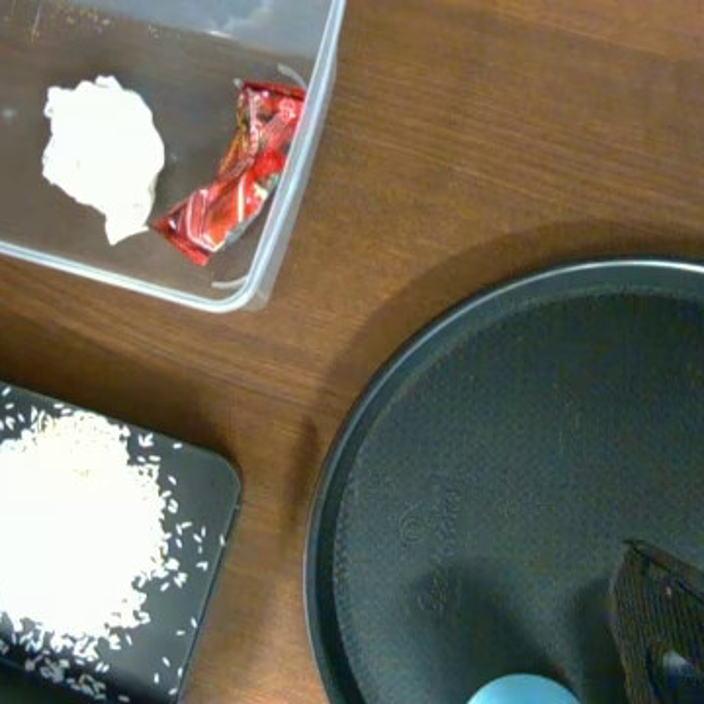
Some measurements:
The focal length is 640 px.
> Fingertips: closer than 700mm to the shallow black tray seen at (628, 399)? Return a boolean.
True
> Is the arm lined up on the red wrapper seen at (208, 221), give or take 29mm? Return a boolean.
False
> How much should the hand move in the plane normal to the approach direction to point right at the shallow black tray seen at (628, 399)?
186mm right / 114mm down
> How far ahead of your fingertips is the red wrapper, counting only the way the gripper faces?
Approx. 301mm
